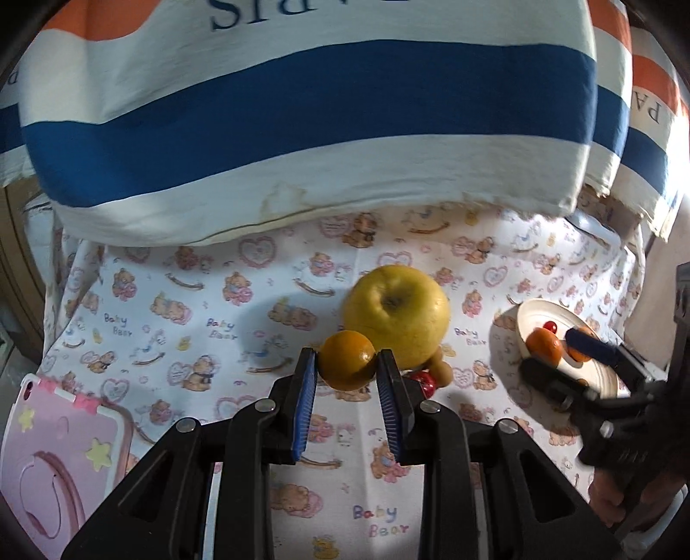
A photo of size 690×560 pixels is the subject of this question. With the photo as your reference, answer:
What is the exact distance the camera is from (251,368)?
20.7 cm

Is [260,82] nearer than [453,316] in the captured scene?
Yes

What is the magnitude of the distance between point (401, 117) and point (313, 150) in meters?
0.06

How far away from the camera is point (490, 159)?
127 millimetres

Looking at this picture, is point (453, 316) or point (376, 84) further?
point (453, 316)

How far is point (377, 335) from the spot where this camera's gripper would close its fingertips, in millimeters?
58

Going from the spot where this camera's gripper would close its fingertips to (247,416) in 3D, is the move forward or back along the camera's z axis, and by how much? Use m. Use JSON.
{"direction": "back", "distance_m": 0.062}

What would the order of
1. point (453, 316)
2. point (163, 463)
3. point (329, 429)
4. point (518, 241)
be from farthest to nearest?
point (453, 316) > point (518, 241) > point (329, 429) > point (163, 463)

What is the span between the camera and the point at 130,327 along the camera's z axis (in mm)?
216

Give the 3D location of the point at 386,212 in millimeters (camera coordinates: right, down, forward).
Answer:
(36, -65, 218)

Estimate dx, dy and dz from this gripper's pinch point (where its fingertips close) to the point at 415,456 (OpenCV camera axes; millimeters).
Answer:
(20, 13, -69)

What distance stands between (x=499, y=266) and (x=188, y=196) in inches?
12.11

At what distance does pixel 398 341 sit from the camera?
17.9 cm

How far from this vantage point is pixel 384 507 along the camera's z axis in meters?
0.13

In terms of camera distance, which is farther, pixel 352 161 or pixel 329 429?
pixel 329 429

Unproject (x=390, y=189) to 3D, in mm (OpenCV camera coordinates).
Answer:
(28, -59, 150)

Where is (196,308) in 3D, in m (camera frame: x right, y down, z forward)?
(-0.149, 0.021, 0.238)

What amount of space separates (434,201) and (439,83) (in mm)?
76

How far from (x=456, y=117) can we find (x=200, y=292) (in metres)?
0.26

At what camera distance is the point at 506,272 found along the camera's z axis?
0.28 meters

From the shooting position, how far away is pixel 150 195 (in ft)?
0.40

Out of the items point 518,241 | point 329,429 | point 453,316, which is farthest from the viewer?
point 453,316

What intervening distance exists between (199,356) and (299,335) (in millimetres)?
97

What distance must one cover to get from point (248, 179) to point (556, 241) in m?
0.34

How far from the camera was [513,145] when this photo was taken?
0.11m

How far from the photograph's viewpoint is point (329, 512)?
0.12 meters

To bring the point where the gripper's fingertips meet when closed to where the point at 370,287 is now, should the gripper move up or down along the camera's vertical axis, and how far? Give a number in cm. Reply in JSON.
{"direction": "up", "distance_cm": 3.5}
